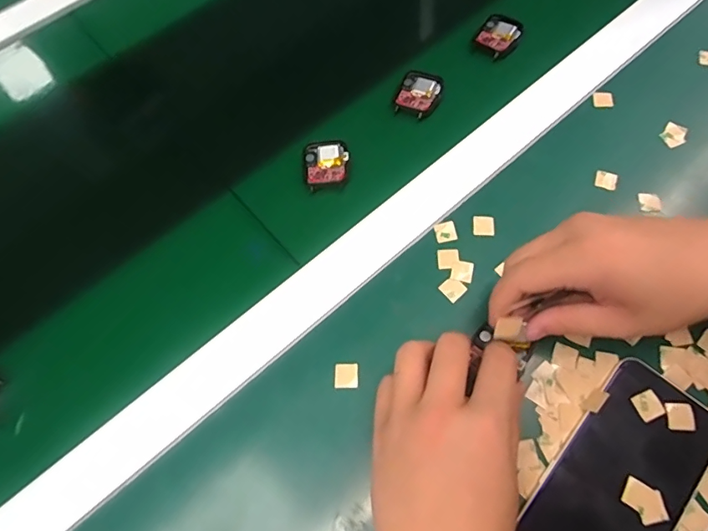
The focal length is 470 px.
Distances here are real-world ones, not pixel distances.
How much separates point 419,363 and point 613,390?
0.13 m

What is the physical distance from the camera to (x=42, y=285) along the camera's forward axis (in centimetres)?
90.7

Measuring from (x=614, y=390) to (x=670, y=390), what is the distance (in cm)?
3.7

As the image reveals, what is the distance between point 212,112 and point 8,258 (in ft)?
1.56

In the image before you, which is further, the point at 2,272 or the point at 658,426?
the point at 2,272

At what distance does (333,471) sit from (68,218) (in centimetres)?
77.0

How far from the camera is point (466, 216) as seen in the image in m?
0.35

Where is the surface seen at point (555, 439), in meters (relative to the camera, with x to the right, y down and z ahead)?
(0.127, 0.109, 0.293)

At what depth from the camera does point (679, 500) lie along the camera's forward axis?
0.879 ft

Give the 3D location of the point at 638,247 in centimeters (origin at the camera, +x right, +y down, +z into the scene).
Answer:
(15.5, -1.0, 24.5)

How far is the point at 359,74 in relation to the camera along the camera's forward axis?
1.05 meters

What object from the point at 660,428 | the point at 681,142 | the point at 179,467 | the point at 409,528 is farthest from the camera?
the point at 179,467

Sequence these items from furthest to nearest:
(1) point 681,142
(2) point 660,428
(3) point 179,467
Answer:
1. (3) point 179,467
2. (1) point 681,142
3. (2) point 660,428

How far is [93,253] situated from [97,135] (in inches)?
9.25

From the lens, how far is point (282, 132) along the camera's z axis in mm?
1118

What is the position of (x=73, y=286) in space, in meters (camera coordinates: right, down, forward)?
(-0.532, 0.037, 0.950)

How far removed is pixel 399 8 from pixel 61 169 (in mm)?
733

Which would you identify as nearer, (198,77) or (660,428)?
(660,428)

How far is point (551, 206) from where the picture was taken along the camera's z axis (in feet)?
1.16

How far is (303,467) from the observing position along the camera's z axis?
1.560 feet

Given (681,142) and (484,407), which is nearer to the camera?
(484,407)

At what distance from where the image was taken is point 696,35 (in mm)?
400

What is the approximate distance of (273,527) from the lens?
0.43 m
